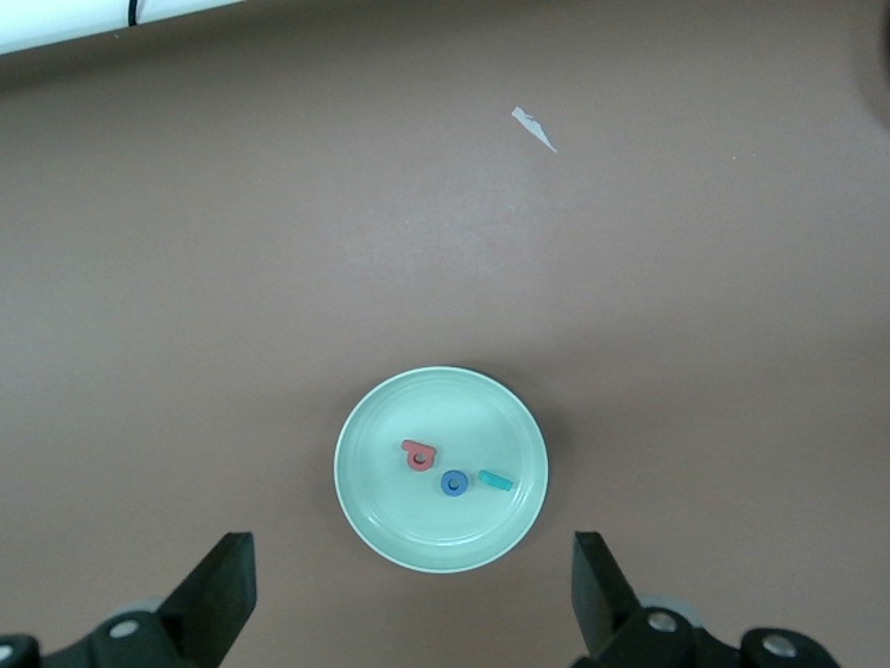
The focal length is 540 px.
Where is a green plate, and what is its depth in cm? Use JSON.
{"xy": [449, 409], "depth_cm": 51.4}
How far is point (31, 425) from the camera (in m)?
0.532
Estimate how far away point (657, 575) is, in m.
0.528
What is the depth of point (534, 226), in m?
0.498
